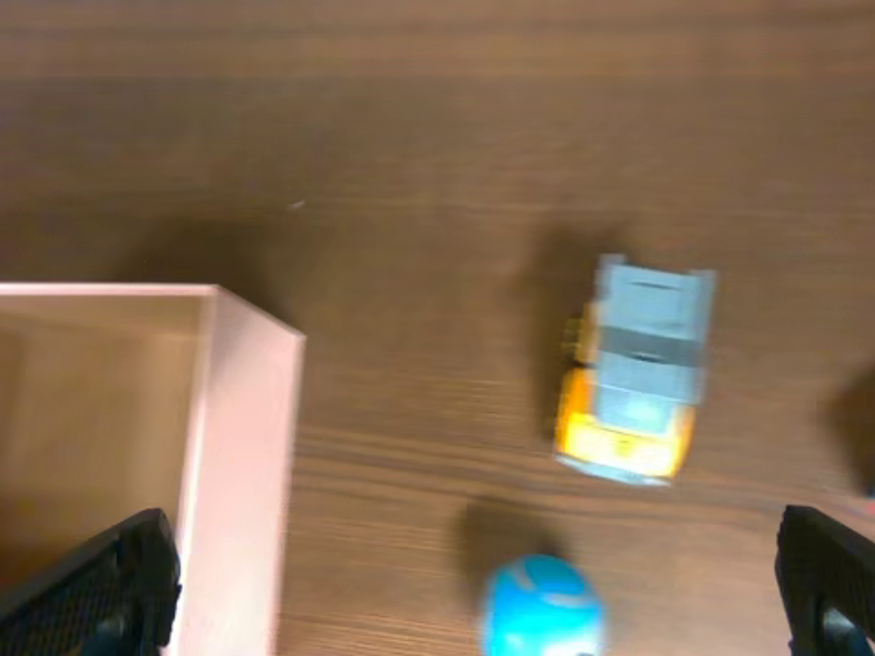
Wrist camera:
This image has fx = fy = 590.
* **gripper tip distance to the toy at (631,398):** 8 inches
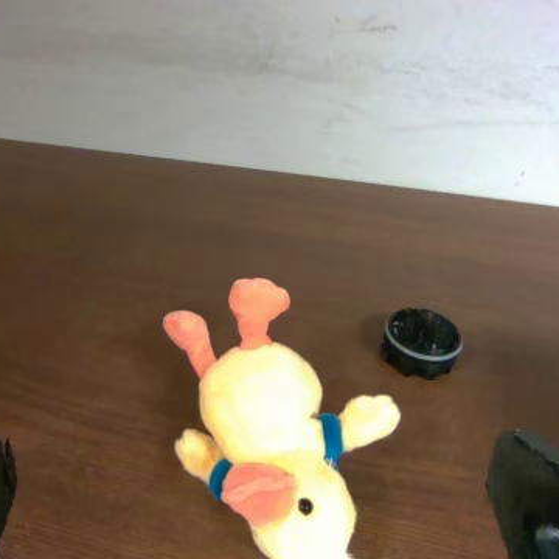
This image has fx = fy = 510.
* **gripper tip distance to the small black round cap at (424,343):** 11 inches
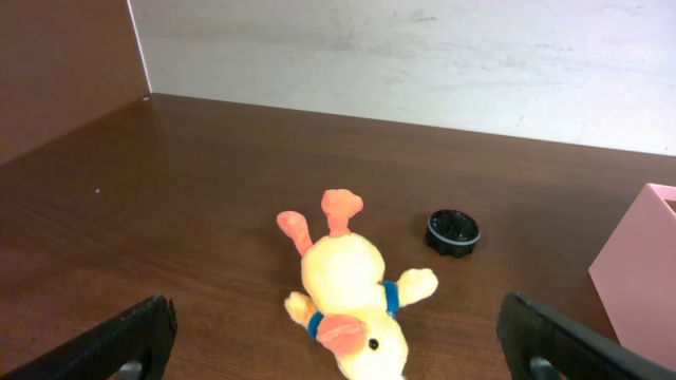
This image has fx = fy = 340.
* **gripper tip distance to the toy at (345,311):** 6 inches
